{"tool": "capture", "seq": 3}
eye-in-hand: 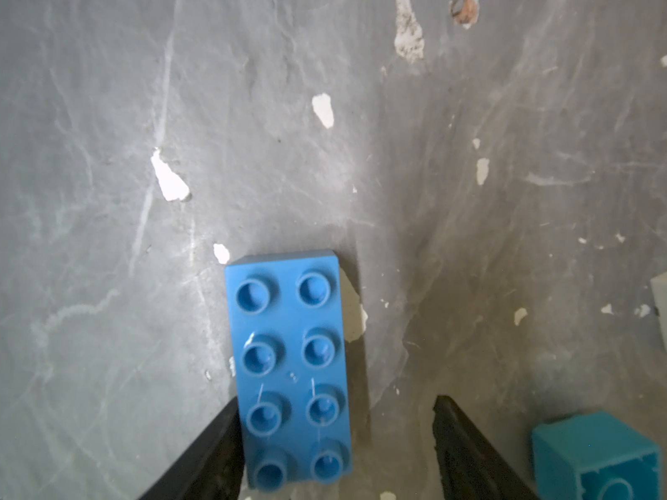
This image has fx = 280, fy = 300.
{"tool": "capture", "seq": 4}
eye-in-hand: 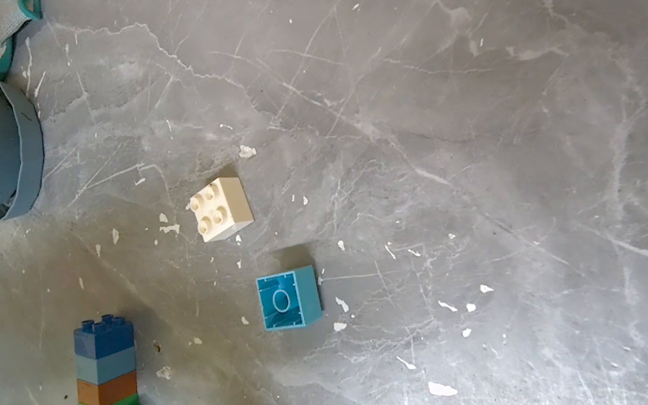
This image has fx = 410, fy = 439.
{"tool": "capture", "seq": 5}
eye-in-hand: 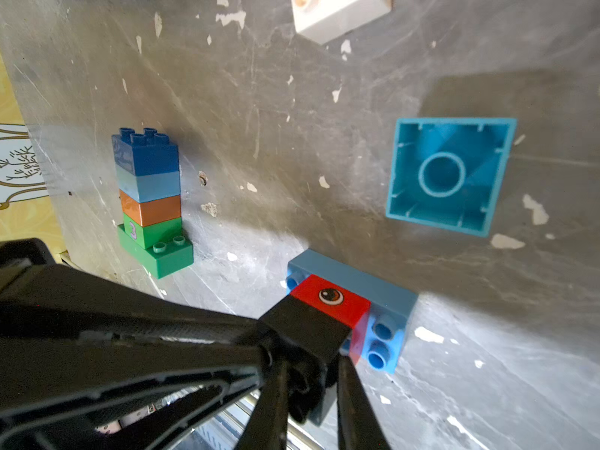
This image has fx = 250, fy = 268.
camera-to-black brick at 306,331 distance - 9 cm
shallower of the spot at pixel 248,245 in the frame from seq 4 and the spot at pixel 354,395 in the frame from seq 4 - the spot at pixel 354,395 in the frame from seq 4
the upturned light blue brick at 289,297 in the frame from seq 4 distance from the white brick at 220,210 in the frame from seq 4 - 7 cm
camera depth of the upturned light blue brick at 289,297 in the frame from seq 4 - 26 cm
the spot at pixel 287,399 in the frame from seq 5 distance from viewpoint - 8 cm
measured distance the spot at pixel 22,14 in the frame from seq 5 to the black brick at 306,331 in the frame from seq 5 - 36 cm
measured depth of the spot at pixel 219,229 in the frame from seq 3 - 10 cm
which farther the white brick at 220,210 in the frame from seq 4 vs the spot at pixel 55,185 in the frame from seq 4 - the spot at pixel 55,185 in the frame from seq 4
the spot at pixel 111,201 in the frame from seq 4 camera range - 39 cm
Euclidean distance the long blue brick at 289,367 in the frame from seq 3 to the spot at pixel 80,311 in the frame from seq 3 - 7 cm
